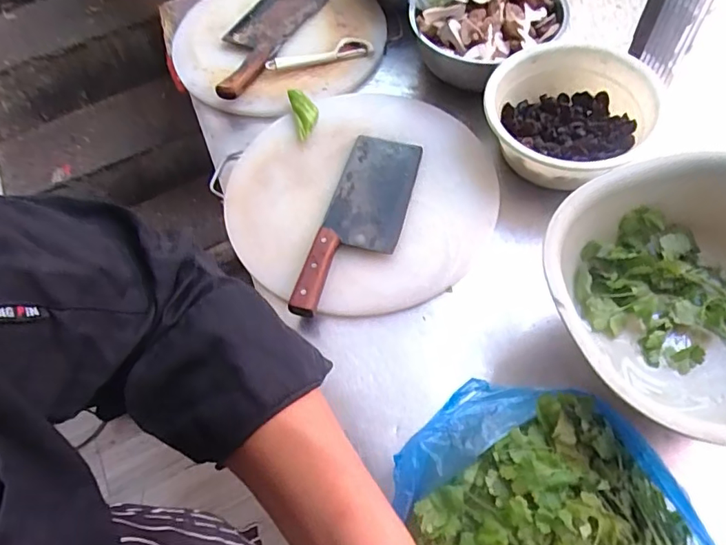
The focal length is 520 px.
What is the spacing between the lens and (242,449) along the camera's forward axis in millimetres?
306

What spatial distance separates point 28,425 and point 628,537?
475 millimetres

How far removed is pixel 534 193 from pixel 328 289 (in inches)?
12.56

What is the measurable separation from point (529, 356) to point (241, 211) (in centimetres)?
41.3

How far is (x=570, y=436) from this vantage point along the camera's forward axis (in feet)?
1.535

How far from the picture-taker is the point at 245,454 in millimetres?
303

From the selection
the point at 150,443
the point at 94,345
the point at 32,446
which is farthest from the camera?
the point at 150,443

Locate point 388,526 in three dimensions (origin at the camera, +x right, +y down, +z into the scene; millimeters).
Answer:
(13, 129, 261)

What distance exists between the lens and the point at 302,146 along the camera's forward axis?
2.478 ft

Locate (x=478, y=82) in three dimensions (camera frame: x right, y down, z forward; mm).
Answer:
(170, -280, 770)

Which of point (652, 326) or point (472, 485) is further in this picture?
point (652, 326)

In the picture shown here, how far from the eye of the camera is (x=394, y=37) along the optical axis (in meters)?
0.889

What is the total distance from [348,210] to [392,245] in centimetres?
7.8

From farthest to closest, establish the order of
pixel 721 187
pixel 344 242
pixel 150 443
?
1. pixel 150 443
2. pixel 344 242
3. pixel 721 187

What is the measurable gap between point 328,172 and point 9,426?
549mm

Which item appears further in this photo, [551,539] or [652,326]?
[652,326]

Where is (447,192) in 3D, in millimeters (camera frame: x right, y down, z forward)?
(116, -110, 715)

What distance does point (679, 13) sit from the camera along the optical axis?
80.9cm

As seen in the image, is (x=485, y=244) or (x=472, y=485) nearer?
(x=472, y=485)

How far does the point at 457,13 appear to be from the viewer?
31.21 inches

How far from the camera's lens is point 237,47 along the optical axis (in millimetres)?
884

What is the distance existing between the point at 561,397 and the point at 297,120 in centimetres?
52.6

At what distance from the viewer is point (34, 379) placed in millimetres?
250
